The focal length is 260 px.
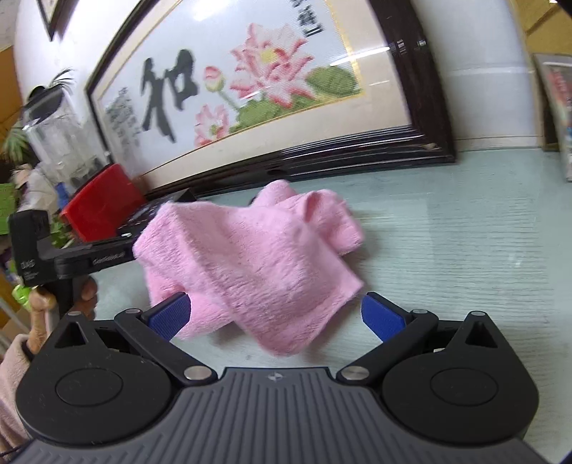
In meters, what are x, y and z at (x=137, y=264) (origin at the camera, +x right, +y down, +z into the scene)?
(-0.226, 0.050, 0.386)

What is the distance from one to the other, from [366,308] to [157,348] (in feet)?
0.310

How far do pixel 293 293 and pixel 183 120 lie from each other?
40.7 cm

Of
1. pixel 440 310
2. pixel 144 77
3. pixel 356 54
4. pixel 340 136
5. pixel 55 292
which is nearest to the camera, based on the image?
pixel 440 310

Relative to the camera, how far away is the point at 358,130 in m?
0.299

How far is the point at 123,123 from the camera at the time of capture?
537 millimetres

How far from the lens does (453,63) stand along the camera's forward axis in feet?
0.764

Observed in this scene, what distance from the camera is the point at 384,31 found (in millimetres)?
214

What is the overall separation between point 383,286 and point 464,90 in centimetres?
28.8

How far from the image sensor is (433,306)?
15.6cm

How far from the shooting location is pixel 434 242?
0.647 feet

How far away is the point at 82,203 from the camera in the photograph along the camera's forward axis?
1.518 ft

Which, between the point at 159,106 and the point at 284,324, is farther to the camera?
the point at 159,106

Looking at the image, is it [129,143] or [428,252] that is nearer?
[428,252]

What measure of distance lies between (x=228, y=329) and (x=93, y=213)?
474 millimetres

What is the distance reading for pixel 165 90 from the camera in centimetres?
42.2

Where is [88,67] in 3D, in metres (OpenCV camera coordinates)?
(-0.544, -0.481, 0.508)

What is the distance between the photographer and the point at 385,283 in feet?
0.623

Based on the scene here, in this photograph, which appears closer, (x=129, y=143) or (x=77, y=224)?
(x=77, y=224)

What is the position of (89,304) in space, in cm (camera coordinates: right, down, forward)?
(-19.8, 7.5, 22.3)

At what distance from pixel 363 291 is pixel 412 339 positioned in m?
0.128

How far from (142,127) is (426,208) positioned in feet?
1.855

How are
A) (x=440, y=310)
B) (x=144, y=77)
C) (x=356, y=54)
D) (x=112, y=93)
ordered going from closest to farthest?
(x=440, y=310) → (x=356, y=54) → (x=144, y=77) → (x=112, y=93)
